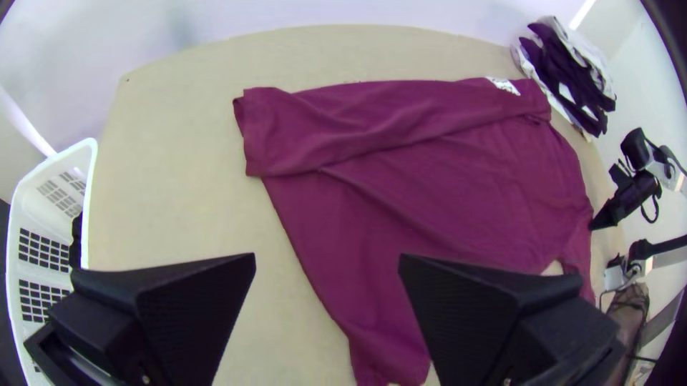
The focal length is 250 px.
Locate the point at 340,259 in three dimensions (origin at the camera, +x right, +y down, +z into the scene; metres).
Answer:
(0.014, 0.060, 0.237)

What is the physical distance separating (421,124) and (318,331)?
0.905 ft

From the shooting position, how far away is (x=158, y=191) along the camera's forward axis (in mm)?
248

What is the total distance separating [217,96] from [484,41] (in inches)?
25.71

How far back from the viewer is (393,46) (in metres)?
0.376

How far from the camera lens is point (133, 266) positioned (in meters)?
0.214

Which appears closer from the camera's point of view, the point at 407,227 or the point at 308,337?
the point at 308,337

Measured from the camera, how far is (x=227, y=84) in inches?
12.26

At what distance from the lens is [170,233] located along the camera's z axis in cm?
23.3

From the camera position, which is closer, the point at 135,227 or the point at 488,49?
the point at 135,227

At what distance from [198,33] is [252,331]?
54.4 cm

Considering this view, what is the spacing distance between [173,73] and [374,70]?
0.334 m

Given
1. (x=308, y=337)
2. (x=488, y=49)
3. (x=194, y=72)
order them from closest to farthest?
(x=308, y=337) < (x=194, y=72) < (x=488, y=49)

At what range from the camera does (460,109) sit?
319 millimetres

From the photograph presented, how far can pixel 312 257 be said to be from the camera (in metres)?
0.234

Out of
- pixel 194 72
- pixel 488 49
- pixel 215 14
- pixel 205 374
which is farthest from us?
pixel 488 49

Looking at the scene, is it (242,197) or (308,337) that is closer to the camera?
(308,337)

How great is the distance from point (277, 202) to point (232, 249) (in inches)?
2.66

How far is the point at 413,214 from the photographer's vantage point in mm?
254

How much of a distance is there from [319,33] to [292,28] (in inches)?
2.12

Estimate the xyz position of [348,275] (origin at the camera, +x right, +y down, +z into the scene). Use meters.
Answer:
(0.022, 0.076, 0.232)

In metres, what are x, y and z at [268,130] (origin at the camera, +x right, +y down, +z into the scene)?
(-0.066, -0.076, 0.266)

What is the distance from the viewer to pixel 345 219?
0.824ft
